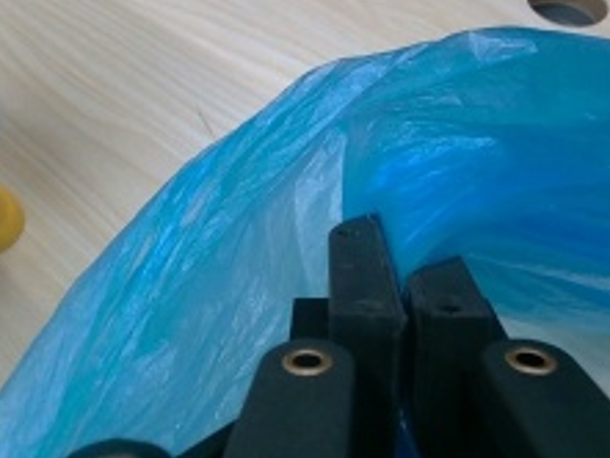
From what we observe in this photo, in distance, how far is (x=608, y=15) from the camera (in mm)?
358

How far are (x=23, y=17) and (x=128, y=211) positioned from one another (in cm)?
17.0

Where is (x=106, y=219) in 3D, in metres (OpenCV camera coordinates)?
(-0.091, -0.004, 0.278)

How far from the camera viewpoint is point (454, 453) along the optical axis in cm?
7.9

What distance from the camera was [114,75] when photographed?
334mm

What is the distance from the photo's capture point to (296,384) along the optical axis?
0.220ft

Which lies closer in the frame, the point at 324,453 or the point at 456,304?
the point at 324,453

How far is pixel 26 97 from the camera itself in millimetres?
326

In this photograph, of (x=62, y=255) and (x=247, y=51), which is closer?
(x=62, y=255)

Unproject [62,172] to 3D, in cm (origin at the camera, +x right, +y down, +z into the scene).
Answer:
(-11.7, -2.7, 29.5)

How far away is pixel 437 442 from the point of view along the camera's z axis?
7.9 centimetres

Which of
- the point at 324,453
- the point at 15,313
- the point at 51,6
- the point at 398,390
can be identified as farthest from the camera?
the point at 51,6

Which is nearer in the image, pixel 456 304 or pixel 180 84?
pixel 456 304

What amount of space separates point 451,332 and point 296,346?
0.066 feet

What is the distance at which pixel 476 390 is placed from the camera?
7.2 cm

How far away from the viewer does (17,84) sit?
33.1 cm

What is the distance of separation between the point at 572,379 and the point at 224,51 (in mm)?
312

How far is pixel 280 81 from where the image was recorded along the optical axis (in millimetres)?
328

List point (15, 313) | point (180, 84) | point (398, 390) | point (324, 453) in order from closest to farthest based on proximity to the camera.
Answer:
point (324, 453) < point (398, 390) < point (15, 313) < point (180, 84)

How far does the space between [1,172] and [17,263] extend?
0.057 meters

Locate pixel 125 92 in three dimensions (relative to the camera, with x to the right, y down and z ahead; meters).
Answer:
(-0.096, -0.074, 0.326)

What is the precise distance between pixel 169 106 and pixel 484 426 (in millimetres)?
279
